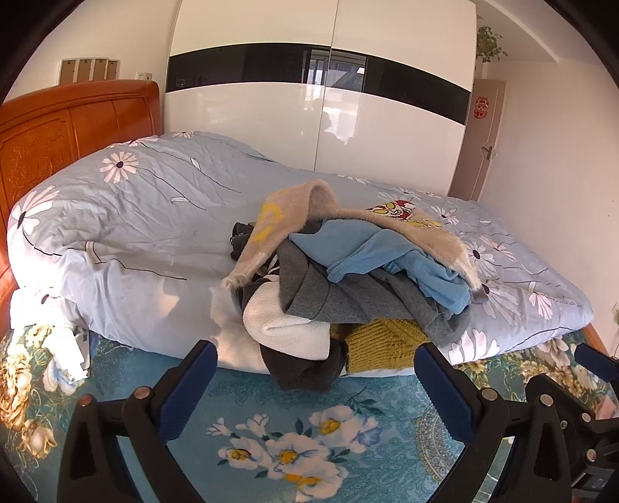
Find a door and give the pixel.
(480,139)
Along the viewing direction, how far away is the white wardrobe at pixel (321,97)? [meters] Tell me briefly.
The white wardrobe at pixel (321,97) sits about 1.153 m away.
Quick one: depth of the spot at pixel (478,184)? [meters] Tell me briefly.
Approximately 2.264 m.
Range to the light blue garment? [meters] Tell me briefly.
0.284 m or so.
